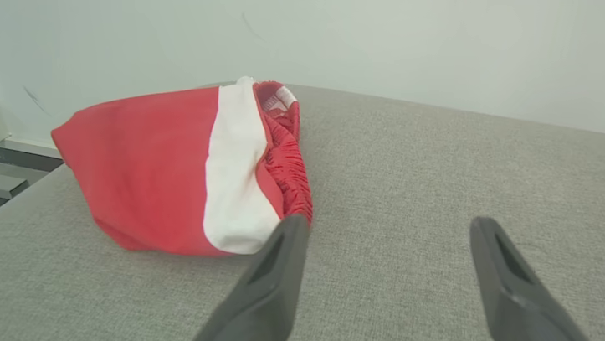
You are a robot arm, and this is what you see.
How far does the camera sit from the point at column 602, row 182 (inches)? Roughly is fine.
11 in
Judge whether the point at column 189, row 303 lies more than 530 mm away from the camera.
no
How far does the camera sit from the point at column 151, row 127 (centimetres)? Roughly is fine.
32 cm
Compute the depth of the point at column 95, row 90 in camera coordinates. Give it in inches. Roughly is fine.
33 in
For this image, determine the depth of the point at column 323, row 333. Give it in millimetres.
195 mm
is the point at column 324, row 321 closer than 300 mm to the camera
yes
